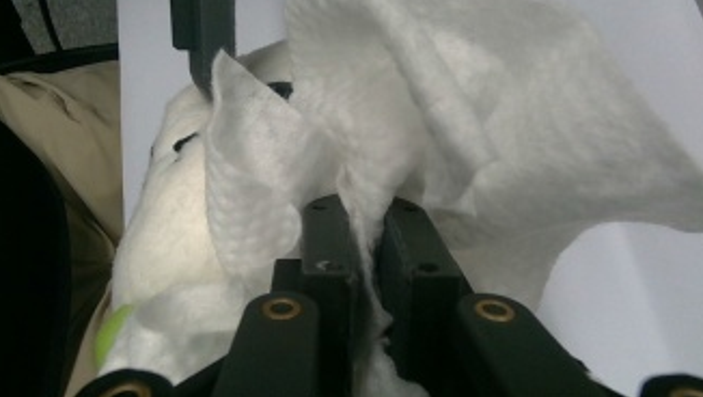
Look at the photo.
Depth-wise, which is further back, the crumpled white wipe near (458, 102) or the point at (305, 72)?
The point at (305, 72)

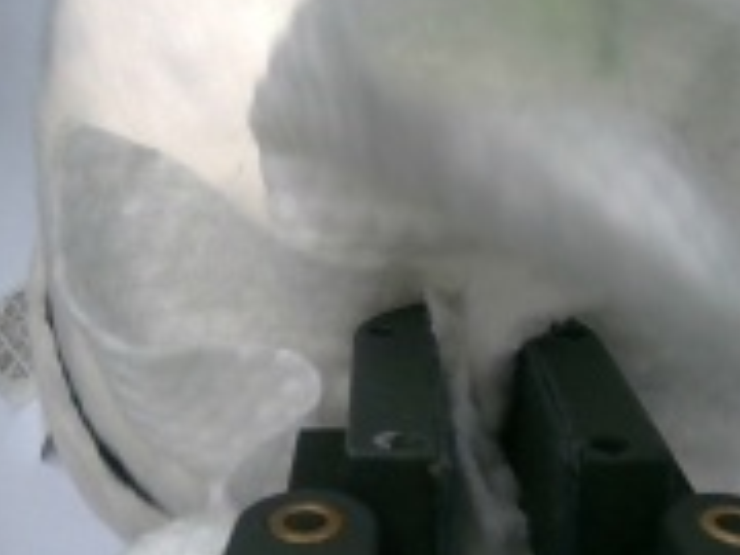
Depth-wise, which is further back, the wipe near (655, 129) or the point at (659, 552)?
The wipe near (655, 129)

